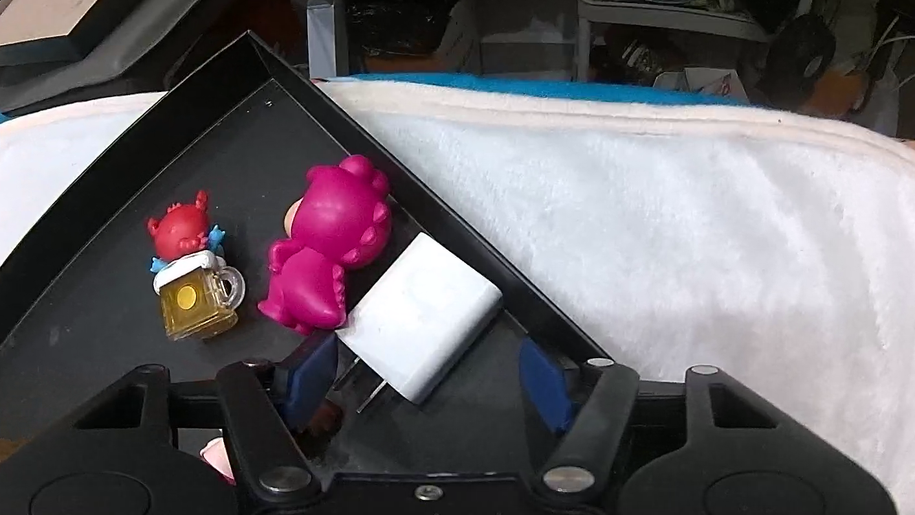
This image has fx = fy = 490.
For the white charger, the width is 4.4 cm.
